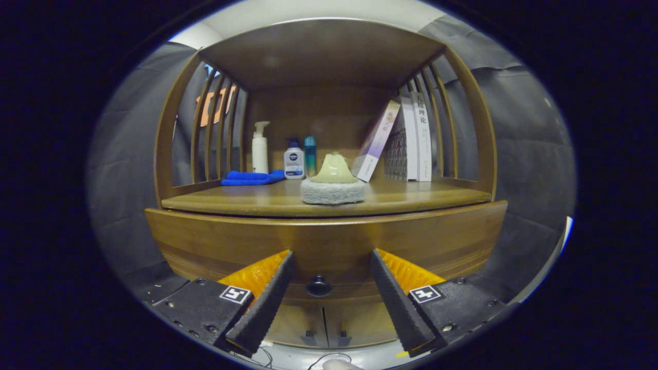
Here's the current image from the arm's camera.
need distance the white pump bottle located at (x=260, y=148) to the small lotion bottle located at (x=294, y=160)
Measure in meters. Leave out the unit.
0.107
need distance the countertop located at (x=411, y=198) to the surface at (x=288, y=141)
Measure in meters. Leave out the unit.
0.405
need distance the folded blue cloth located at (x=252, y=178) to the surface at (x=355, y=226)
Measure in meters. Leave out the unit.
0.309
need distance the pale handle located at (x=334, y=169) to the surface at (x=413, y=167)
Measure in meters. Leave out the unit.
0.255
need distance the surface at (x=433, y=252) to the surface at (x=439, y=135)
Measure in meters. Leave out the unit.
0.291
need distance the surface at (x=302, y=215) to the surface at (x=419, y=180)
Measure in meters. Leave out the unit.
0.303
